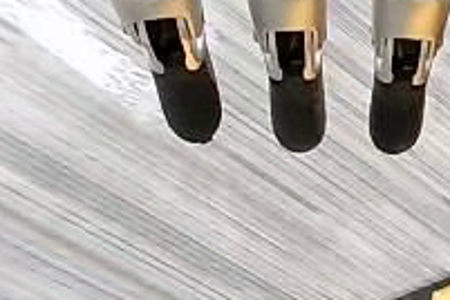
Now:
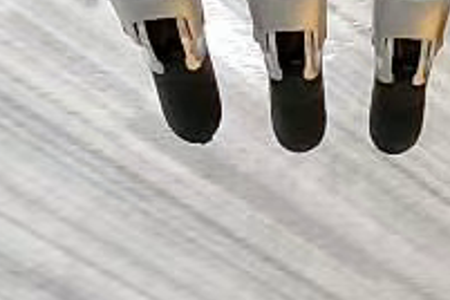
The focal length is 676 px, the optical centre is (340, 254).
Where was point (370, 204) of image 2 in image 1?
[232, 212]
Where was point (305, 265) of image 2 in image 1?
[162, 277]
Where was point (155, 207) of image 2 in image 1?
out of view
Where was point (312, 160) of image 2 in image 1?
[168, 167]
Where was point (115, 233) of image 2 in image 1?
out of view
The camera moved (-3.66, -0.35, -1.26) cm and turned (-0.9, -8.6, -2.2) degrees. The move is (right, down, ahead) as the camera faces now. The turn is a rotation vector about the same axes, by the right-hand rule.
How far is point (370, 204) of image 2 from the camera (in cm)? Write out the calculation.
Match in image 1: (232, 212)
Lens distortion: small
Corrected for the turn = (232, 212) rotated by (0.9, 8.6, 2.2) degrees = (336, 200)
Shift in x = 336 - 370 = -34 px
Pixels from centre = 336 - 340 = -4 px
Depth = (focal length · move right - pixels from centre · move ahead) / shift = (676 · (-3.66) - (-4) · (-1.26)) / (-34) = (-2474.16 - 5.04) / (-34) = -2479.2 / (-34) = 72.9 cm
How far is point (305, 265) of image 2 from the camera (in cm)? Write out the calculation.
Match in image 1: (162, 277)
Lens distortion: small
Corrected for the turn = (162, 277) rotated by (0.9, 8.6, 2.2) degrees = (267, 261)
Shift in x = 267 - 305 = -38 px
Pixels from centre = 267 - 340 = -73 px
Depth = (focal length · move right - pixels from centre · move ahead) / shift = (676 · (-3.66) - (-73) · (-1.26)) / (-38) = (-2474.16 - 91.98) / (-38) = -2566.14 / (-38) = 67.5 cm
